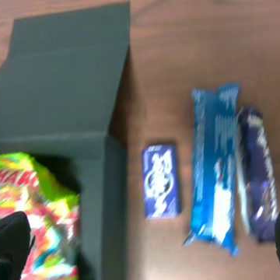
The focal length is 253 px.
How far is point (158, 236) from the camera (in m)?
0.287
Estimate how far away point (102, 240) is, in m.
0.229
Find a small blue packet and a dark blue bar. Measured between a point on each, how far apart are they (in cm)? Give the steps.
Small blue packet: pixel (160, 179), depth ≈ 28.2 cm
Dark blue bar: pixel (257, 175), depth ≈ 26.5 cm
Difference in the image plane ≈ 10.2 cm
Depth difference = 28.2 − 26.5 = 1.7 cm
Total distance = √(difference in the image plane² + depth difference²) = √(10.2² + 1.7²) = 10.3 cm
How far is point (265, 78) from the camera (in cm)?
31.8
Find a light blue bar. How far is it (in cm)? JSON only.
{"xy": [218, 171], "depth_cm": 25.6}
